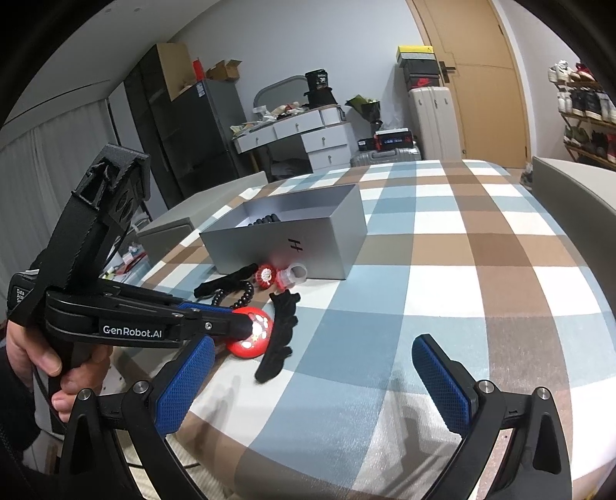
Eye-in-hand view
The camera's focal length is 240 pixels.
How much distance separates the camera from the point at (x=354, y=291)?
Around 20.5 centimeters.
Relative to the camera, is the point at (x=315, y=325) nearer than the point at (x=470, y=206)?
Yes
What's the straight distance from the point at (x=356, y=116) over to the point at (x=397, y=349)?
Straight line: 211.9 centimeters.
